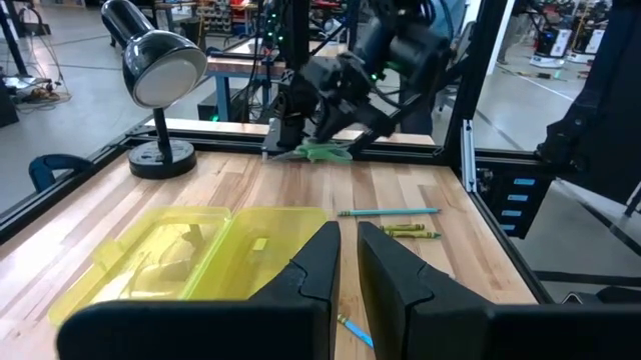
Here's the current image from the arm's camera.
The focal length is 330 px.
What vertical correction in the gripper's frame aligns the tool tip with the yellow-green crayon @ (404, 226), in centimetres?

Down by 19.3 centimeters

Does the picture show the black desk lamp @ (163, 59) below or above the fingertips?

Above

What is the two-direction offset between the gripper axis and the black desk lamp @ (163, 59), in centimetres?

Left by 23.1 centimeters; up by 6.4 centimeters

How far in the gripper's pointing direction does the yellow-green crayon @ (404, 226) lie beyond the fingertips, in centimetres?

37.7 centimeters

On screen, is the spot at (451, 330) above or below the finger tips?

Below

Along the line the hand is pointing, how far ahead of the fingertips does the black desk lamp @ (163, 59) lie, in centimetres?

37.8 centimeters

